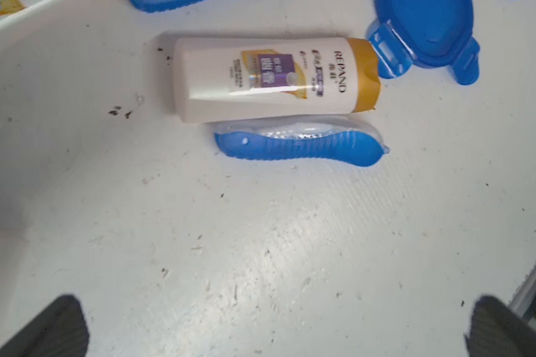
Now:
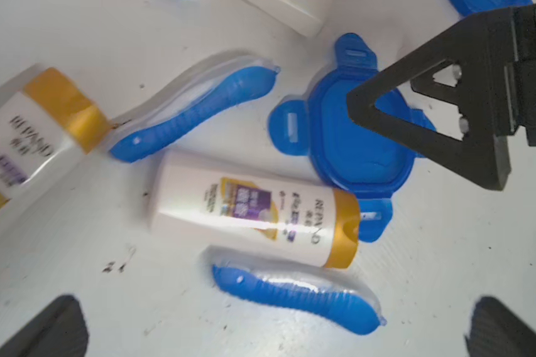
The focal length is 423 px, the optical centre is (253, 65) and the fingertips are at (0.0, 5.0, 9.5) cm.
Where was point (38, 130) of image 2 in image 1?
out of view
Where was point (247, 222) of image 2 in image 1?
[273, 88]
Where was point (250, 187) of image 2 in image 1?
[271, 54]
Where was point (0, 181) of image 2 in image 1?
out of view
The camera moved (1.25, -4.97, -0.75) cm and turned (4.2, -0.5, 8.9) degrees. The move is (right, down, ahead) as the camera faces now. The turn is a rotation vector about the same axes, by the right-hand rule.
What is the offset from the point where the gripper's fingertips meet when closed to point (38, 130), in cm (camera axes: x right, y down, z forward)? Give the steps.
Same point in image 1: out of view, so can't triangulate
Depth by eye ≈ 19.3 cm
Right of the camera ≈ -9.9 cm
Down from the camera ≈ 2.8 cm
Offset = (right, down, depth) − fingertips = (-9.9, 2.8, 19.3) − (0.0, 5.0, 9.5) = (-9.9, -2.2, 9.8) cm
Between the fingers? no
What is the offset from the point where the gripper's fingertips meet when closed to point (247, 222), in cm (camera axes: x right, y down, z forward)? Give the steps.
Same point in image 1: (273, 88)
Lens distortion: small, but non-square pixels can throw off triangulation
Depth by eye ≈ 22.2 cm
Right of the camera ≈ -0.3 cm
Down from the camera ≈ 7.7 cm
Offset = (right, down, depth) − fingertips = (-0.3, 7.7, 22.2) − (0.0, 5.0, 9.5) = (-0.3, 2.7, 12.7) cm
Between the fingers? no
